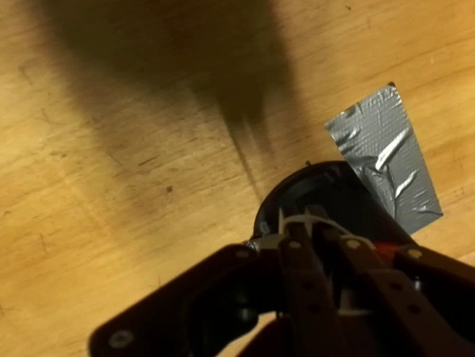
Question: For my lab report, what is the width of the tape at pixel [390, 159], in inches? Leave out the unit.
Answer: 1.8

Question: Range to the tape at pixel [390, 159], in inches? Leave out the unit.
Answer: 10.1

